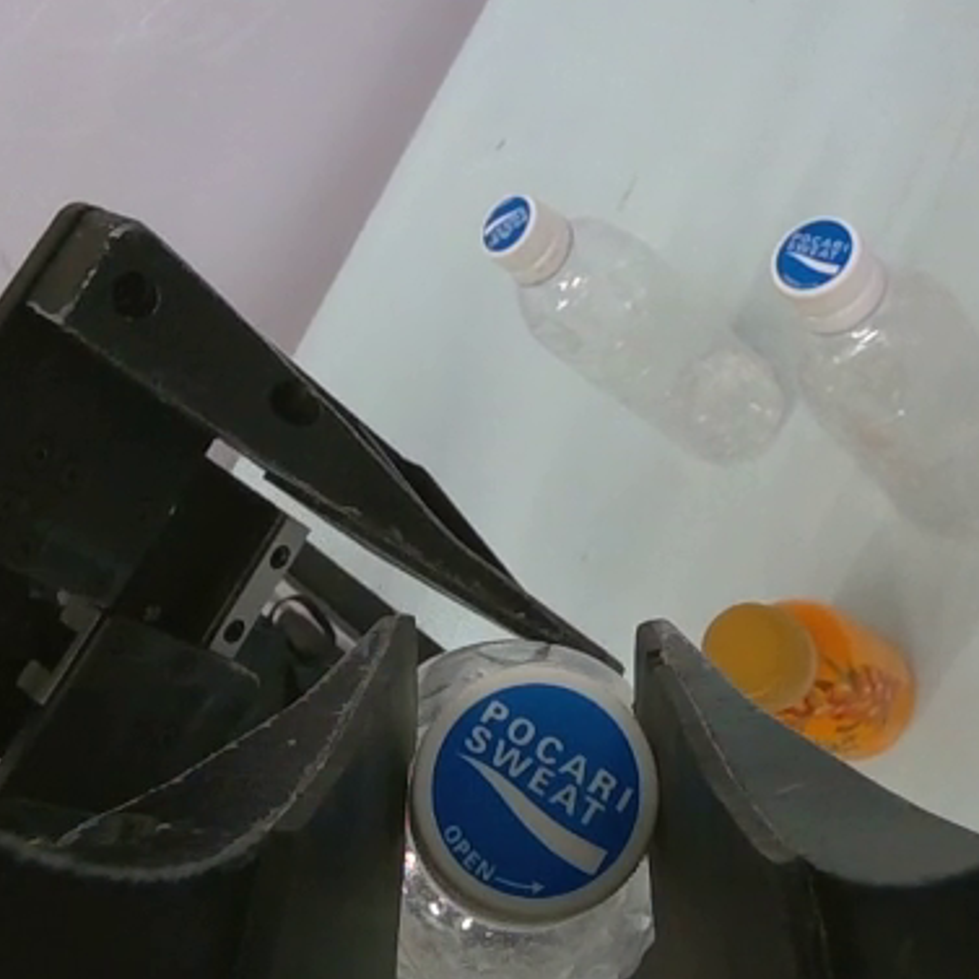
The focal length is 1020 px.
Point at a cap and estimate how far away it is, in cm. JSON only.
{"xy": [827, 273], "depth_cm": 31.0}
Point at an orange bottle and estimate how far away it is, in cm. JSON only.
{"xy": [811, 666], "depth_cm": 39.4}
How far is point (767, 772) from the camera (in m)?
0.09
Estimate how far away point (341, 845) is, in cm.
8.7
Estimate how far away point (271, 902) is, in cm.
6.6
